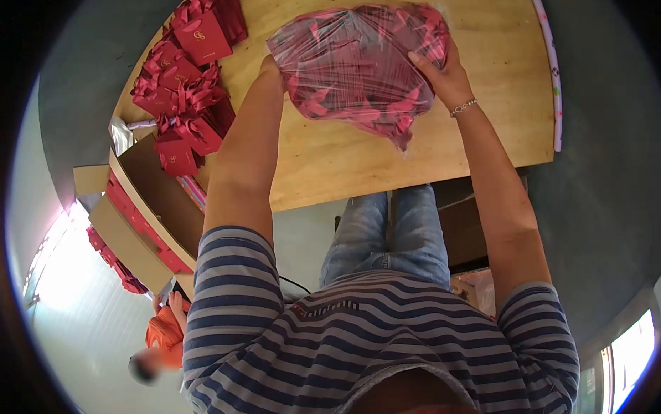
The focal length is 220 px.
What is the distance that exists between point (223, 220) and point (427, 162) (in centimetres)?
50.8

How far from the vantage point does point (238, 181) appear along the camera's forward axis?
0.254 metres

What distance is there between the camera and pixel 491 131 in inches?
9.26

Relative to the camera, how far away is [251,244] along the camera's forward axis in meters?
0.203

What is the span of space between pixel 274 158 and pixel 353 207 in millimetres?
395

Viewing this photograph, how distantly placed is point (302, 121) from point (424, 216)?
0.426 m

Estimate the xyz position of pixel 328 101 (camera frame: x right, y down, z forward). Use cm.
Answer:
(-0.6, -17.3, 33.4)

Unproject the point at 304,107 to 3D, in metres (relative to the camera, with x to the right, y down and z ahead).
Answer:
(-0.048, -0.172, 0.353)

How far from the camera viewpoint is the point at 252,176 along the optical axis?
27.0cm

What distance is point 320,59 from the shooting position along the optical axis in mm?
287

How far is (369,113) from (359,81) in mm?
57

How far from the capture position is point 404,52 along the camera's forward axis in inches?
10.05

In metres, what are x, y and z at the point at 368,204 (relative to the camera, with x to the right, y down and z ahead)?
(0.116, -0.008, 0.675)

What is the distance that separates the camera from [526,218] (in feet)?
0.673

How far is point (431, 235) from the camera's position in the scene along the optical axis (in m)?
0.551

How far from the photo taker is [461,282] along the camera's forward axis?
76.4 centimetres
